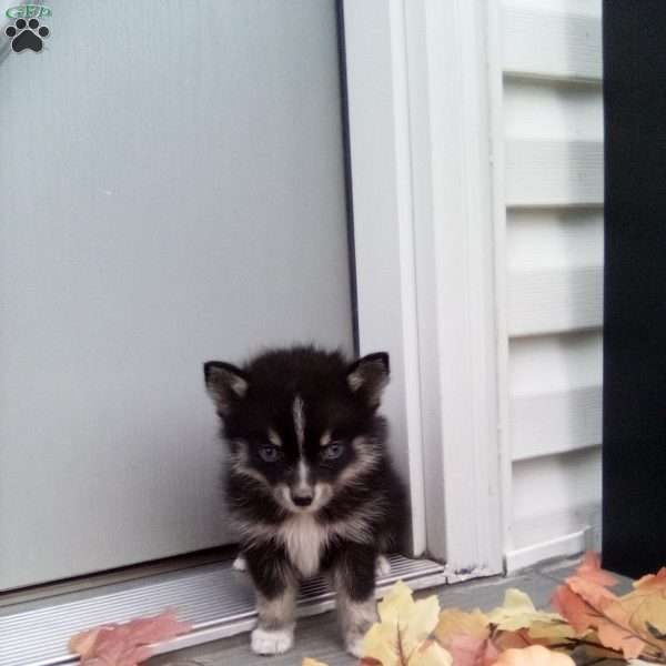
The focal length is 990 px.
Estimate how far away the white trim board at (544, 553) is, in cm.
84.9
